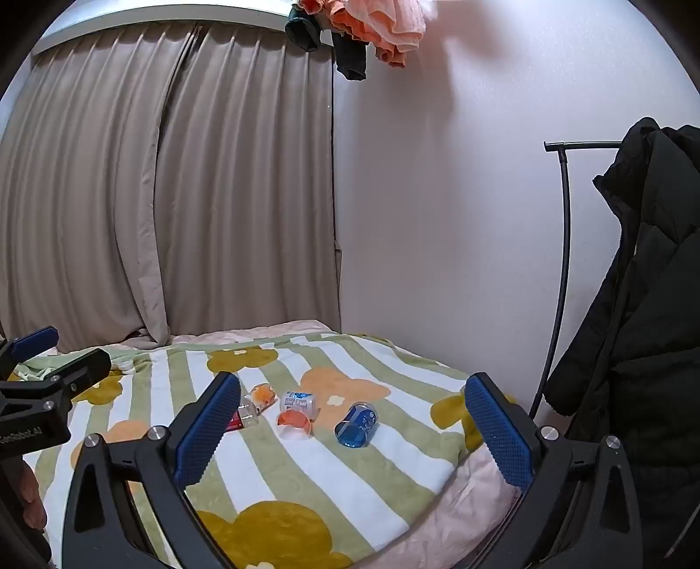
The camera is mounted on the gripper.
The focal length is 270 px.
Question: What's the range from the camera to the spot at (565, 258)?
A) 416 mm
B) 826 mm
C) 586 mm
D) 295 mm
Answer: A

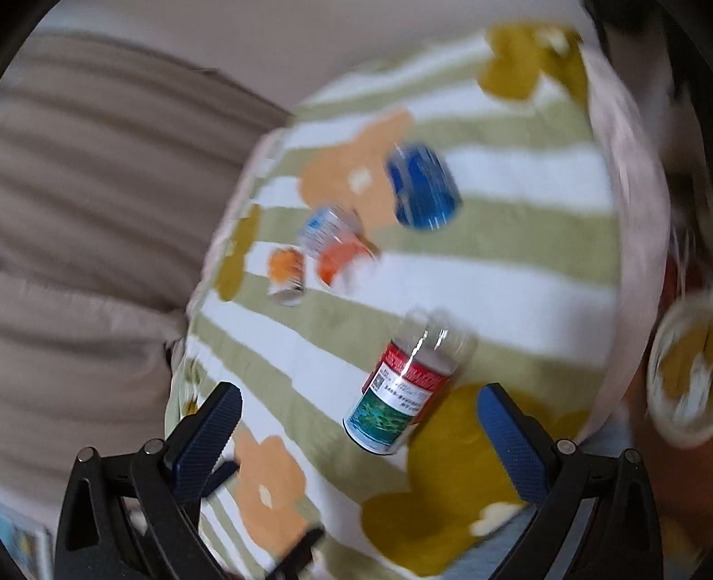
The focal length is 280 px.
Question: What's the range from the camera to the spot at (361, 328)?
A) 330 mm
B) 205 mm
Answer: A

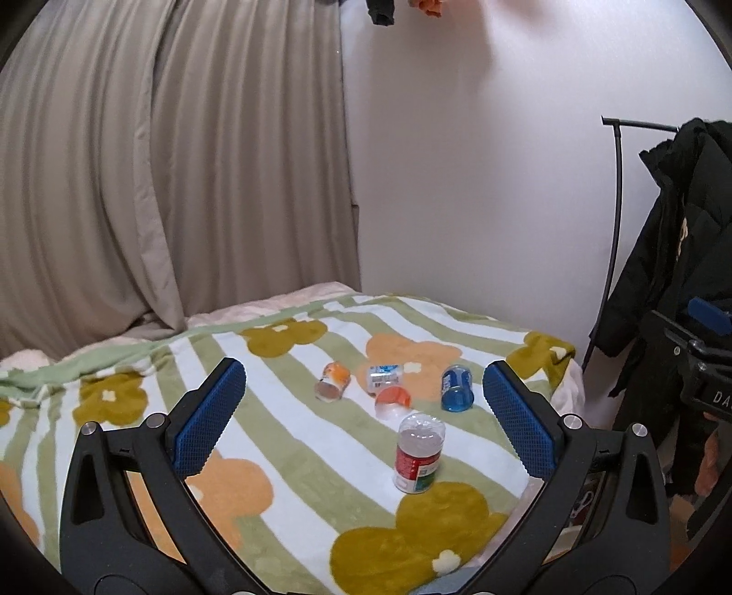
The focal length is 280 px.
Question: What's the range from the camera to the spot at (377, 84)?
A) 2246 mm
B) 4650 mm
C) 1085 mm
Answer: C

